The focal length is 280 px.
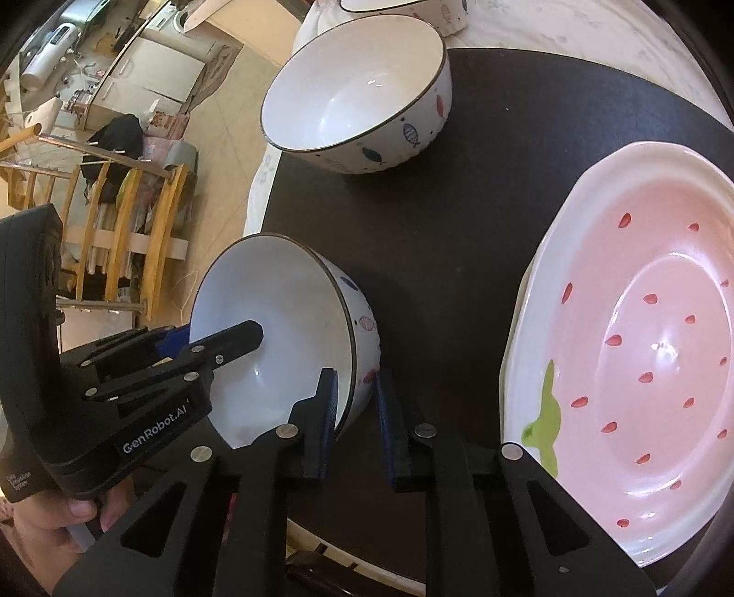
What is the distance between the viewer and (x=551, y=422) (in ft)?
0.274

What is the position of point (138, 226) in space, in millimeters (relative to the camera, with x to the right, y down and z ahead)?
(-1417, -517, 1390)

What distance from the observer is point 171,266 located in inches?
50.23

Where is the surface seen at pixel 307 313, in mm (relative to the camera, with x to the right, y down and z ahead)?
(-26, 4, 147)

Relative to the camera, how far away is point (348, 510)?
0.164m

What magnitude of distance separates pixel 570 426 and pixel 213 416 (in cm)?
18.2

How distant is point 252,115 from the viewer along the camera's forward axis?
3.314 ft

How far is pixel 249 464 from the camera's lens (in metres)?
0.060

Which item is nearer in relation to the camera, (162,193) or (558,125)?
(558,125)

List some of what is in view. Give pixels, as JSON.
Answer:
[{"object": "pink strawberry-dotted plate", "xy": [642, 331]}, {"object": "yellow wooden rack", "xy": [133, 229]}]

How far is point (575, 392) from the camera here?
0.280 ft

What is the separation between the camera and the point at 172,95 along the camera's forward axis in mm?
1391

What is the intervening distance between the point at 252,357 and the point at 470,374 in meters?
0.125

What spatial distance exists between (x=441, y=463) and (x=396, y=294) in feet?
0.345

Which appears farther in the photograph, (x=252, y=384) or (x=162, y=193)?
(x=162, y=193)

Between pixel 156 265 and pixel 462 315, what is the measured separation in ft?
4.329

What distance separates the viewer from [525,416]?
81mm

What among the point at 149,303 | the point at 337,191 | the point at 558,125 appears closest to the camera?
the point at 558,125
